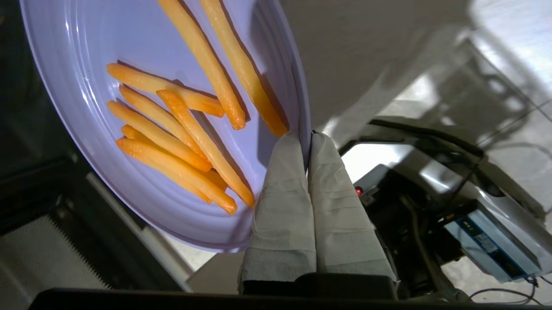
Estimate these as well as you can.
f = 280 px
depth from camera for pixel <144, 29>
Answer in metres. about 0.157 metres
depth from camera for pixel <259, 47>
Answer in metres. about 0.124 metres
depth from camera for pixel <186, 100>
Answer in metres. about 0.157 metres
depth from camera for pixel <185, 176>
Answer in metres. about 0.169 metres
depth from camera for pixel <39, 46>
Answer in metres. about 0.171 metres
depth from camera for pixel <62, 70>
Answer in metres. about 0.182 metres
